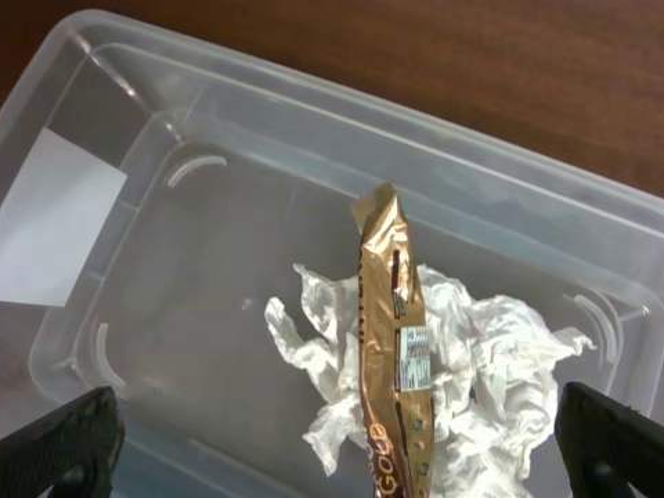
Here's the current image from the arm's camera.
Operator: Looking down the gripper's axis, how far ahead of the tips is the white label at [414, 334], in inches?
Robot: about 4 inches
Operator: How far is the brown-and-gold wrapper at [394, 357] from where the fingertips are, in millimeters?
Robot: about 118 millimeters
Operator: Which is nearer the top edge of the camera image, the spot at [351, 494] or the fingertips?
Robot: the fingertips
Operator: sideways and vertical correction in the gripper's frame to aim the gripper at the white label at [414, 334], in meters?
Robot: right: 0.04 meters, down: 0.06 meters
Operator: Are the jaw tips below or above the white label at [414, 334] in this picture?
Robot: below
